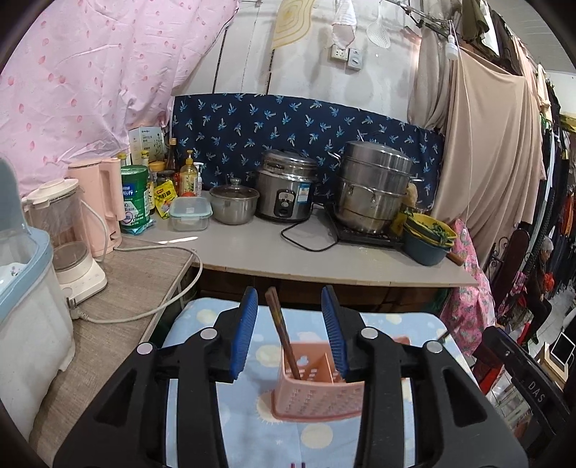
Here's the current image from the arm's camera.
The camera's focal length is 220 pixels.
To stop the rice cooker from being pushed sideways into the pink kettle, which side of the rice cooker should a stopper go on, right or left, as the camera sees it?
Left.
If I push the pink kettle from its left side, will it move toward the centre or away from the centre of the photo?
Toward the centre.
